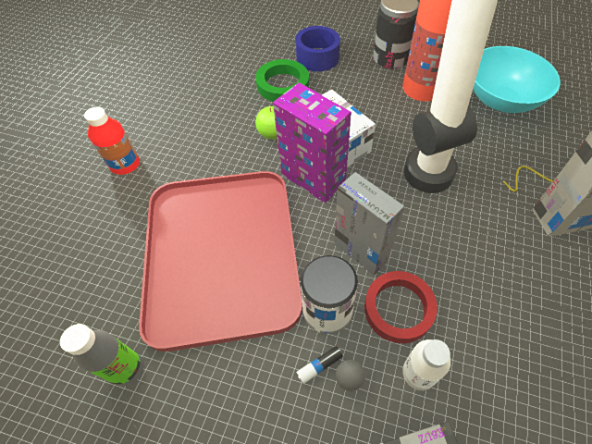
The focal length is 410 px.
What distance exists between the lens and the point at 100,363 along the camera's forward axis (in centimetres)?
49.2

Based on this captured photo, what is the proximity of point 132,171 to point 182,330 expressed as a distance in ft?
1.091

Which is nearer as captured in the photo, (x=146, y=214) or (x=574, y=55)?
(x=146, y=214)

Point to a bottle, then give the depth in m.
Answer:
(103, 355), 0.491 m

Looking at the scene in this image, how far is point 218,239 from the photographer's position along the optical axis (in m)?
0.690

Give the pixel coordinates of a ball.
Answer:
(350, 376)

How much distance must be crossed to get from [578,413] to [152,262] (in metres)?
0.652

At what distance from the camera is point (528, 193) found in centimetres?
71.1

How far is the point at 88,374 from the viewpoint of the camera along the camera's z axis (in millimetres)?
587

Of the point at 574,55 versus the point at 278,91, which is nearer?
the point at 278,91

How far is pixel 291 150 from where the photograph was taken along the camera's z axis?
0.676m

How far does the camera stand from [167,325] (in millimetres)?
615

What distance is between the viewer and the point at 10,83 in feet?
3.058

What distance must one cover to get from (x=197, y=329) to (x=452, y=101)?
0.496 m

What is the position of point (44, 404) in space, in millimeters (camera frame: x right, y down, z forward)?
(-327, 239, 569)

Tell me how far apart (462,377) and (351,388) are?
0.161 m

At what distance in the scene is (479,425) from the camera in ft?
1.698

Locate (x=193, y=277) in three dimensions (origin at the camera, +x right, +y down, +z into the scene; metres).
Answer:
(-0.158, 0.085, 0.655)

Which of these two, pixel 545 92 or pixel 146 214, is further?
pixel 545 92
